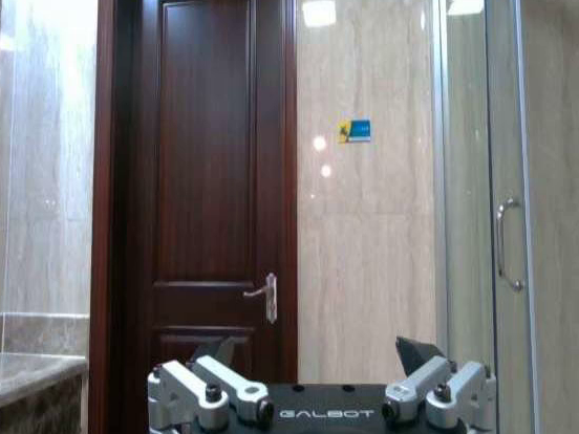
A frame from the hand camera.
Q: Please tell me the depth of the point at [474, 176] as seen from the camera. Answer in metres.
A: 1.13 m
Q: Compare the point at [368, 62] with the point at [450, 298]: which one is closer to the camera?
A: the point at [450, 298]
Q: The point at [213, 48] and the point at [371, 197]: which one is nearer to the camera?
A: the point at [371, 197]
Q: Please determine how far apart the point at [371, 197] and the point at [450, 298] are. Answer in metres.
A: 0.38 m
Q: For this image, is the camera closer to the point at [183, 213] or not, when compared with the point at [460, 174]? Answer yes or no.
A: no
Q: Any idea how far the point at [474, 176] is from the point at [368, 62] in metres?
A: 0.51 m
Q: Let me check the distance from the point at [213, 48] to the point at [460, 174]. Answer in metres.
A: 1.09 m
